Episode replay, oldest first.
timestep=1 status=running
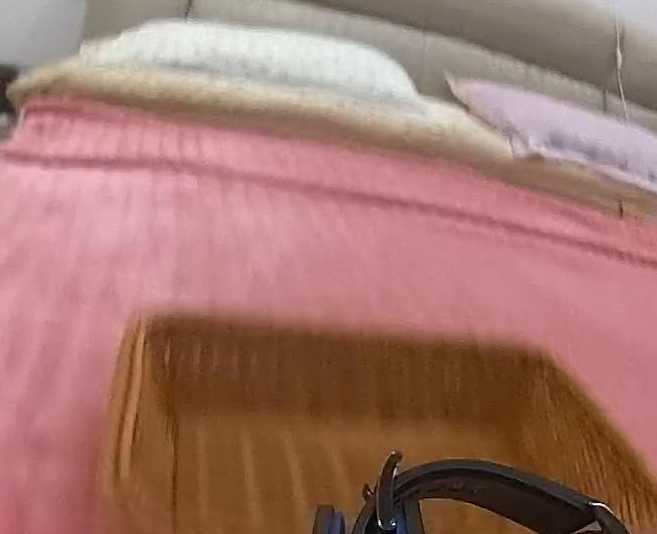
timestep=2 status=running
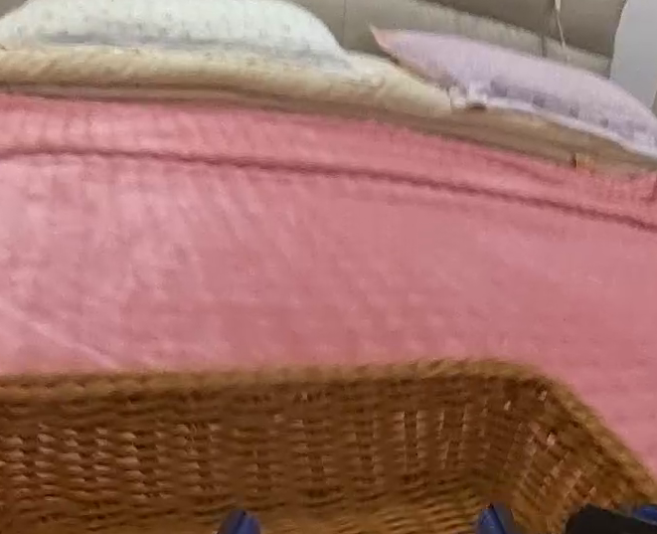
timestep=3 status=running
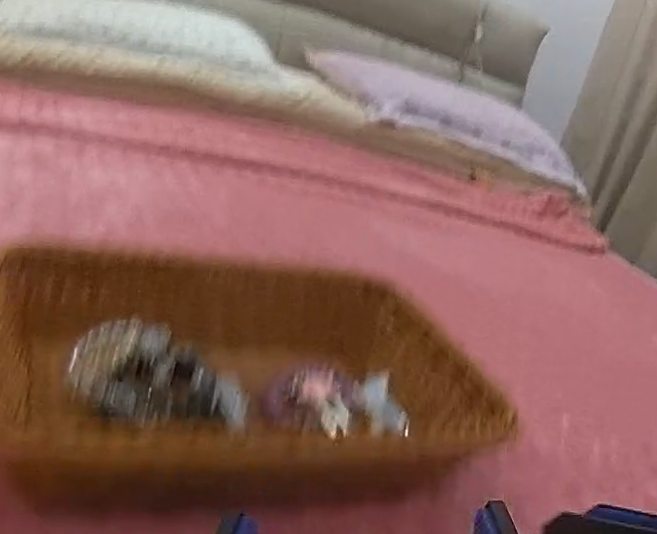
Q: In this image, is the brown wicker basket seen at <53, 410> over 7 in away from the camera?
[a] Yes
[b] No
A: a
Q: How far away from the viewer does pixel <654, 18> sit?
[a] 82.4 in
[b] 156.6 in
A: a
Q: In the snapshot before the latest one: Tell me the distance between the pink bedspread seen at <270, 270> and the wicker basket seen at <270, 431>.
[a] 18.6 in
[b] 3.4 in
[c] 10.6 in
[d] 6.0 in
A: c
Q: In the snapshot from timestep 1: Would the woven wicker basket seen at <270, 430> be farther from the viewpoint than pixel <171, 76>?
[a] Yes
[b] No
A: b
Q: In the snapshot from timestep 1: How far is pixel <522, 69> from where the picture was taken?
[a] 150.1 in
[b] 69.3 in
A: b
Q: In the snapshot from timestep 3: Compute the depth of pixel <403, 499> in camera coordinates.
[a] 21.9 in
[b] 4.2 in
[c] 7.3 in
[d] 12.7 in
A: d
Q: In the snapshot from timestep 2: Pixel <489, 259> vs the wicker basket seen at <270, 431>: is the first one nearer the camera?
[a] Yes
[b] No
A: b
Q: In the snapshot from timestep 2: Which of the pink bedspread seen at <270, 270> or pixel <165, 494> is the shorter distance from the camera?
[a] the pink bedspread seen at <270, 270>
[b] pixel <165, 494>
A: b
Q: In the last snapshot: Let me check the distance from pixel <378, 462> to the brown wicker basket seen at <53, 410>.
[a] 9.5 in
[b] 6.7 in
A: b
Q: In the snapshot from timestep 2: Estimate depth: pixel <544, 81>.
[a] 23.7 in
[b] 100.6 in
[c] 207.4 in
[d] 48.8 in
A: d
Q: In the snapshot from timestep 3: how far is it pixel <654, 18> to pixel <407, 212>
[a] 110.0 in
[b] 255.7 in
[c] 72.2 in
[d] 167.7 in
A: c
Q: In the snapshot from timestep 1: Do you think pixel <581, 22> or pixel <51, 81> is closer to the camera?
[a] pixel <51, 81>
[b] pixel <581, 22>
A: a
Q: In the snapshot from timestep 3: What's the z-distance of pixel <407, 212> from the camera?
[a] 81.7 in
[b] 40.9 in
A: b
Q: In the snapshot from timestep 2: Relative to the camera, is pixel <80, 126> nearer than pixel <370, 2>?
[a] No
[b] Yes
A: b
